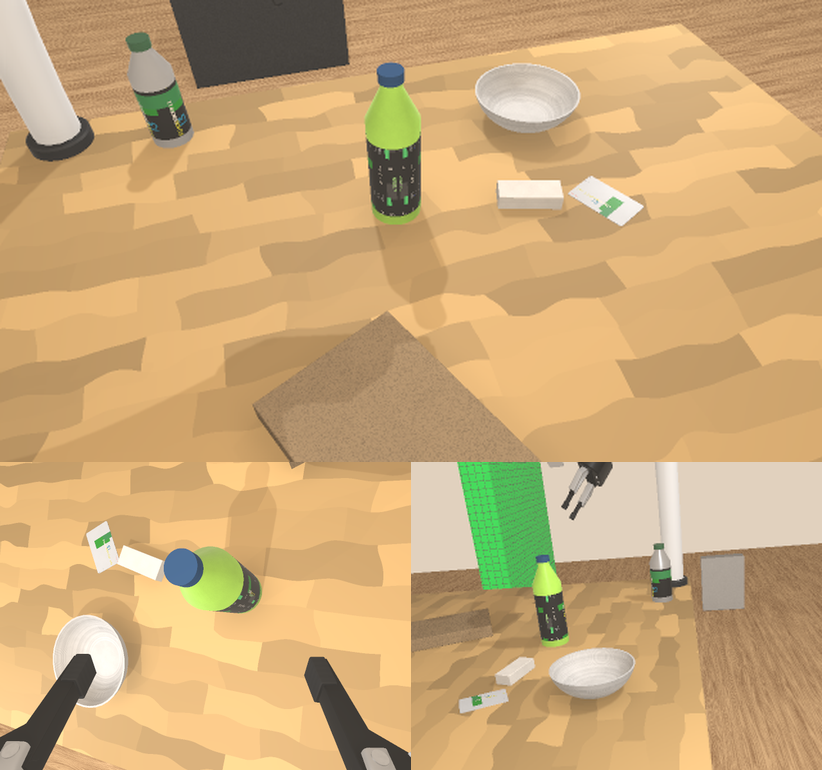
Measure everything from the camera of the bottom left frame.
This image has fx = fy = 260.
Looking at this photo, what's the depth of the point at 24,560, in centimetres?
57.8 cm
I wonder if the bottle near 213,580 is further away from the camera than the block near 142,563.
no
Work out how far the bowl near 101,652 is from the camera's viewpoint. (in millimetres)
494 mm
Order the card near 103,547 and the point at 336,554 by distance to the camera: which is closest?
the point at 336,554
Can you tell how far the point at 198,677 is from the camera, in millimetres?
429 mm
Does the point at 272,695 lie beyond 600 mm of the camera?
no
